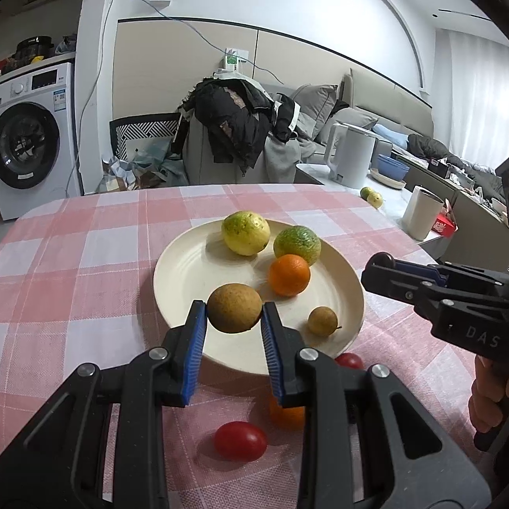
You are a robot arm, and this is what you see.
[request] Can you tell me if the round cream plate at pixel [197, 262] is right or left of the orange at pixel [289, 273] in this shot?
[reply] Left.
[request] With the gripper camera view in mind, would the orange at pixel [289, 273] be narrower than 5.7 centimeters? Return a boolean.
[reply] True
